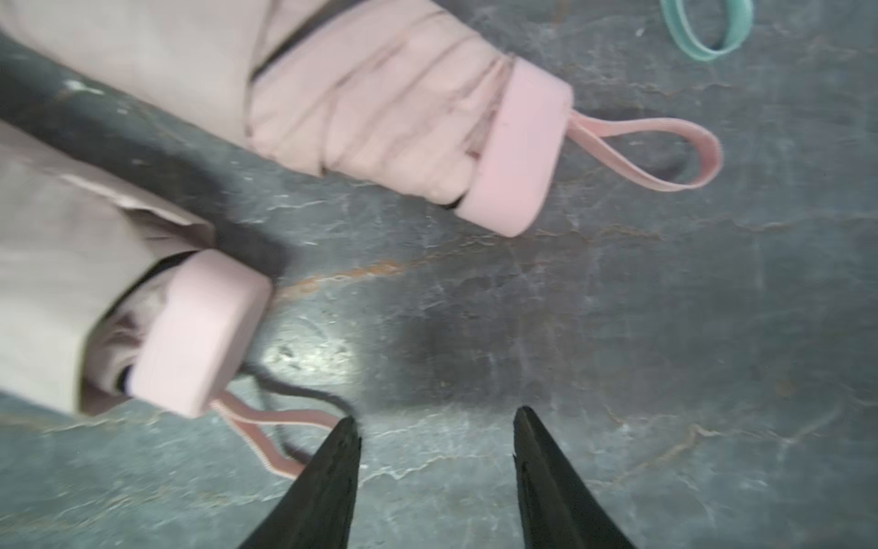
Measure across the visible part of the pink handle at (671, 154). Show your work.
Actual size ≈ 5.5 cm
Edge pixels: (584, 149), (722, 158)
Size in the image = √((722 - 584)² + (158 - 149)²) = 138 px
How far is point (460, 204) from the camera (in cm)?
10.1
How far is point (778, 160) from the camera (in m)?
0.133
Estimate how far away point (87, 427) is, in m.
0.128
